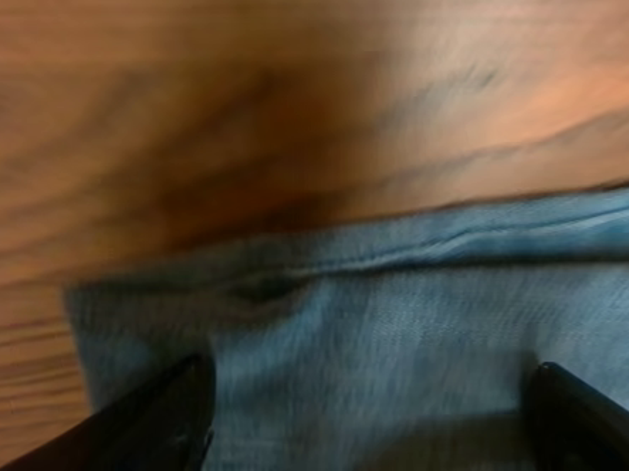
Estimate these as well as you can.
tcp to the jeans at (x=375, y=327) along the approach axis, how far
2.8 cm.
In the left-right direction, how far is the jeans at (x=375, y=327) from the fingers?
Right: 0.1 cm.
